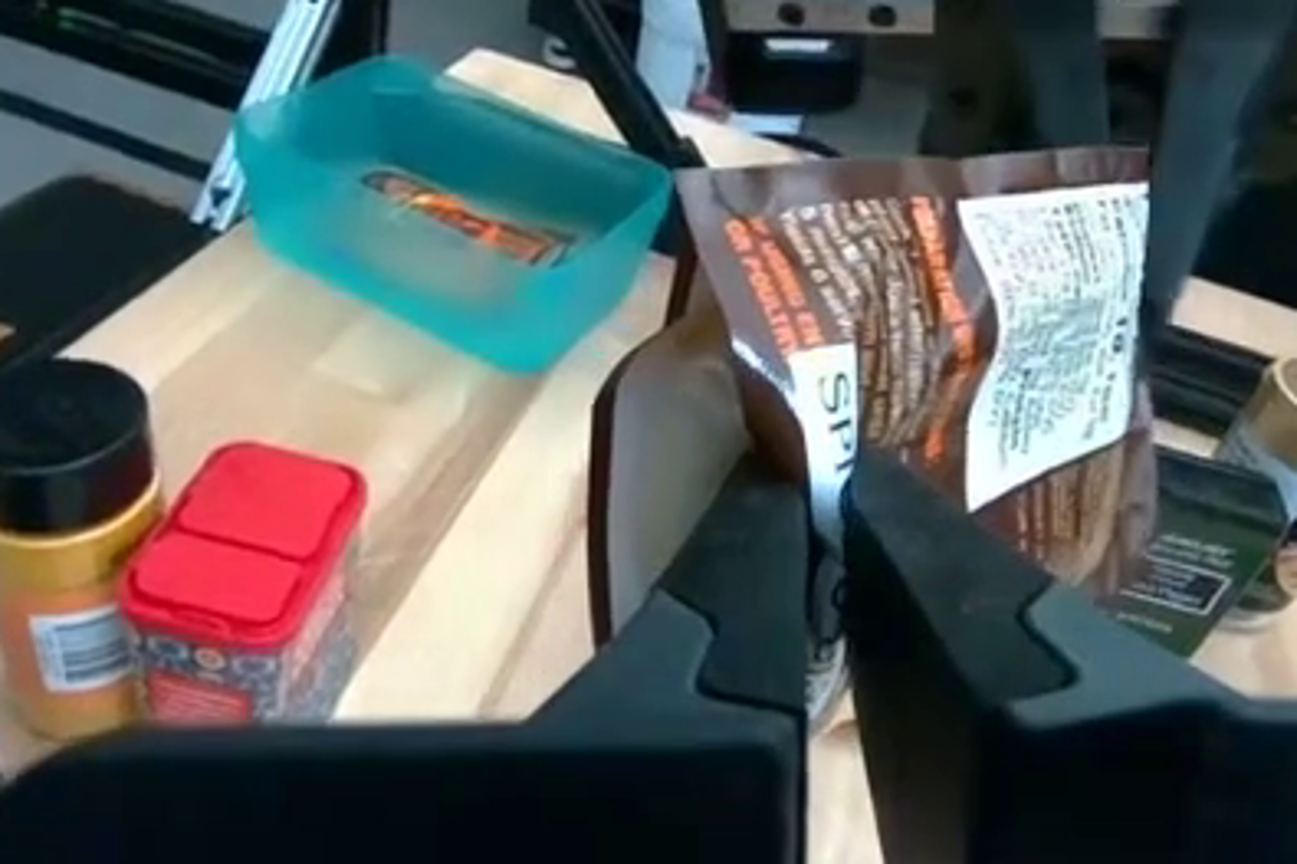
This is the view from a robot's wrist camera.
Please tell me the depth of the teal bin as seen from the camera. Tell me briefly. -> Estimated at 59.4 centimeters.
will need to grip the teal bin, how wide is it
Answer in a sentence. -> That'd be about 20.0 centimeters.
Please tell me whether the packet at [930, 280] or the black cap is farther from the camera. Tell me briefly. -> The black cap, I'd say.
